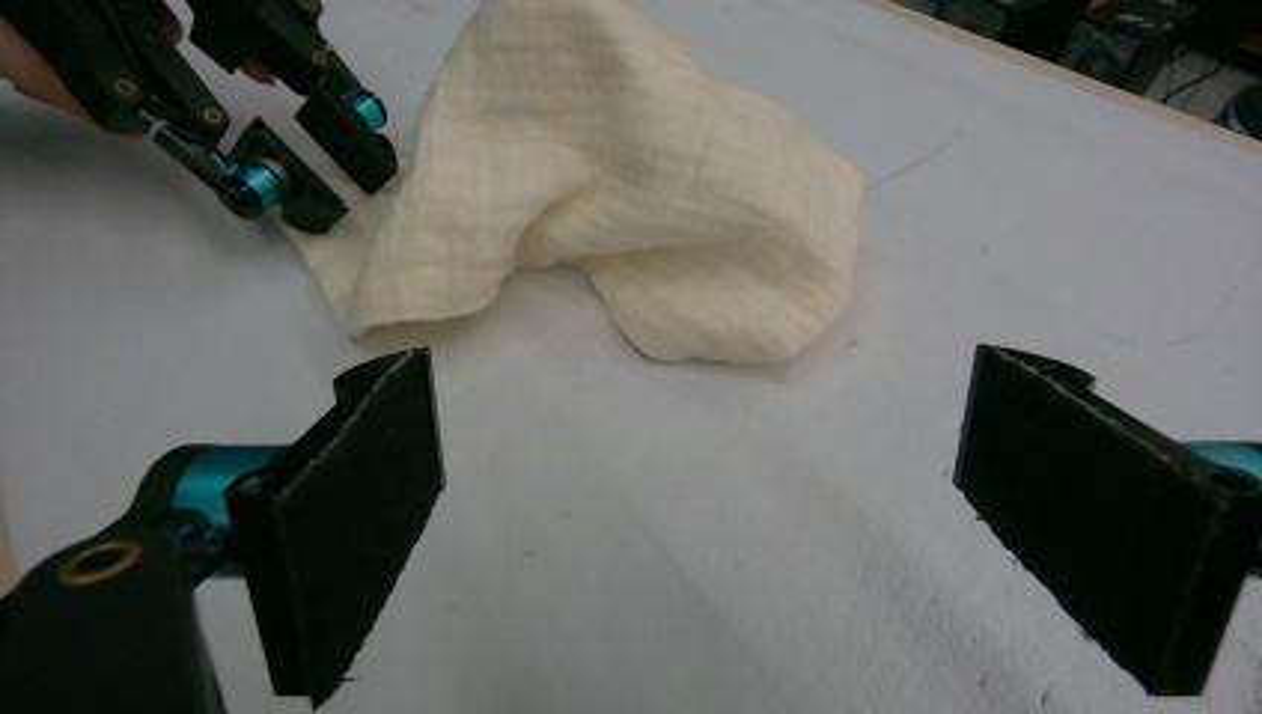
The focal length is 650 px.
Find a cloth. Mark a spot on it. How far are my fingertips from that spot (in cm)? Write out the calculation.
Where the fingertips would meet: pixel (681, 394), depth ≈ 11.2 cm
Cloth: pixel (605, 165), depth ≈ 20.5 cm
Ahead = object depth − fingertip depth = 20.5 − 11.2 = 9.3 cm
Right of the fingertips ≈ -1.7 cm
Down from the fingertips ≈ -6.7 cm
Distance = √(ahead² + right² + down²) = √(9.3² + (-1.7)² + (-6.7)²) = 11.6 cm
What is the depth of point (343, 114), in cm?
24.5
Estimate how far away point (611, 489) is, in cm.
17.5
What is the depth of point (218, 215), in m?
0.249
